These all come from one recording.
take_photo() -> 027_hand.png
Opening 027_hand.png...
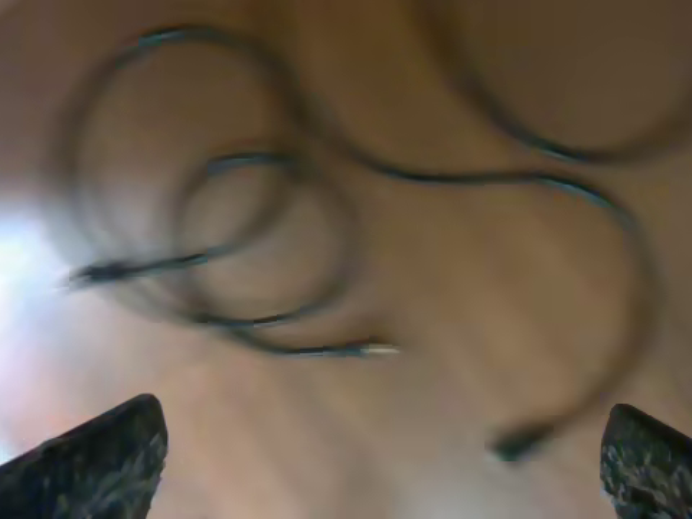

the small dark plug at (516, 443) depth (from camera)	12 inches
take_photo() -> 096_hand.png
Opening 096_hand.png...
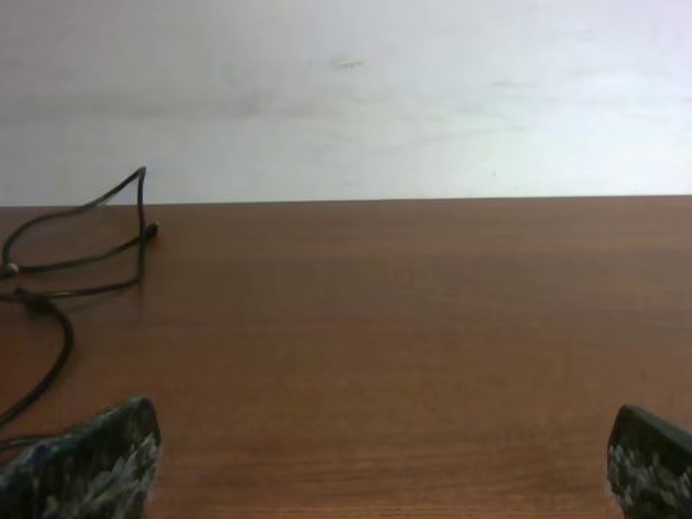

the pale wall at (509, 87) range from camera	22 inches
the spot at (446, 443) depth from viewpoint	11 inches
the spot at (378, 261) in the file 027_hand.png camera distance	12 inches
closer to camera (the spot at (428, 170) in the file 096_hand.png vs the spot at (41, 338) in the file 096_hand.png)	The spot at (41, 338) in the file 096_hand.png
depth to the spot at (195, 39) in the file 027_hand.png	12 inches
